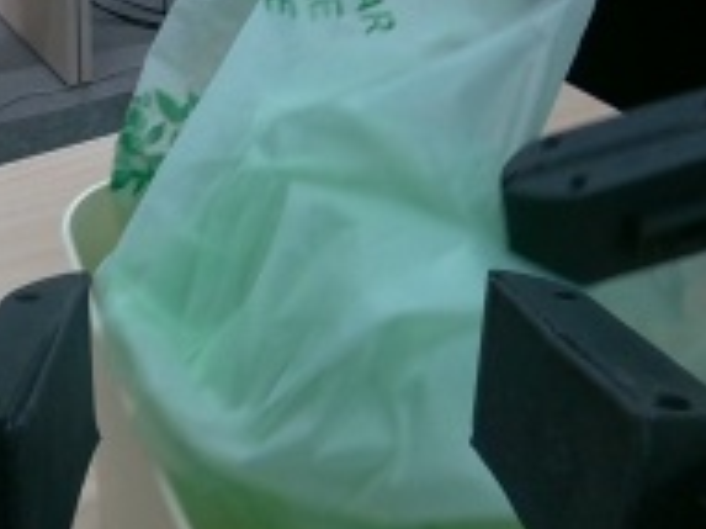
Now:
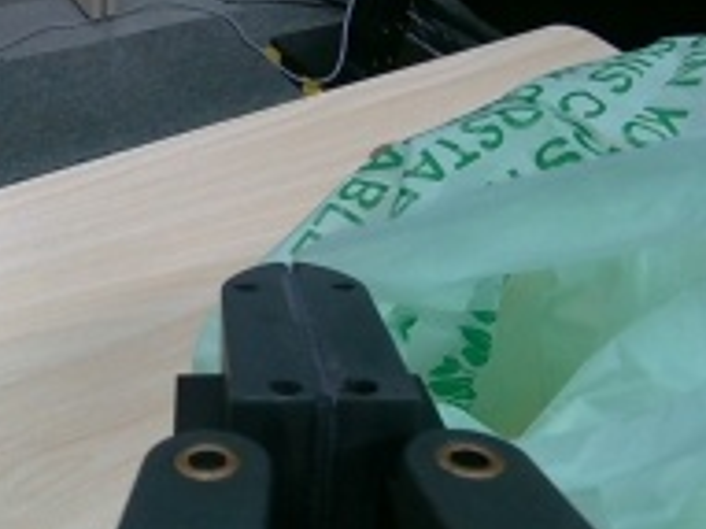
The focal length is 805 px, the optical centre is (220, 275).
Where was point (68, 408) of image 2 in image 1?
hidden
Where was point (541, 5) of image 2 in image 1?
hidden
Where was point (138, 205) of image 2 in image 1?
[77, 187]
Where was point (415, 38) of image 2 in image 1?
hidden
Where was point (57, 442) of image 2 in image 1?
out of view
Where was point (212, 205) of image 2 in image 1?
hidden
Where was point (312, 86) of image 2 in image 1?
hidden
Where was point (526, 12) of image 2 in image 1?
hidden
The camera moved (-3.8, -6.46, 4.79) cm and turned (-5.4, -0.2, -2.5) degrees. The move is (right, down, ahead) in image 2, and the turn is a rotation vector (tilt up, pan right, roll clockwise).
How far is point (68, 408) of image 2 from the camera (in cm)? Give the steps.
Match in image 1: hidden, so can't triangulate
Estimated depth ≈ 34.1 cm
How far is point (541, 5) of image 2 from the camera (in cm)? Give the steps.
Match in image 1: hidden, so can't triangulate
Estimated depth ≈ 141.1 cm
